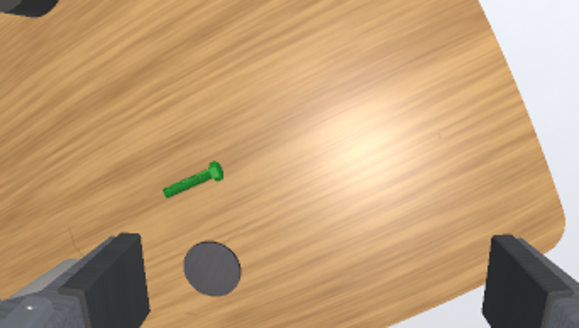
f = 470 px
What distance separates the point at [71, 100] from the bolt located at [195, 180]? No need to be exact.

Roughly 6 centimeters.

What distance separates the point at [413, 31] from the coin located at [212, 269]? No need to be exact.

Roughly 11 centimeters.

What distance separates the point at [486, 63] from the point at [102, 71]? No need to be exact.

Roughly 14 centimeters.

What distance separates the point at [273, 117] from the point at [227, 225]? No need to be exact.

Roughly 4 centimeters.

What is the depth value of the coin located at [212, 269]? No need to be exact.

Roughly 17 centimeters.

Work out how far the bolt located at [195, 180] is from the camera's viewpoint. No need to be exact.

Roughly 16 centimeters.

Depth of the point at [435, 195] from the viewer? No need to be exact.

Roughly 16 centimeters.

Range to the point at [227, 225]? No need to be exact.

Roughly 17 centimeters.

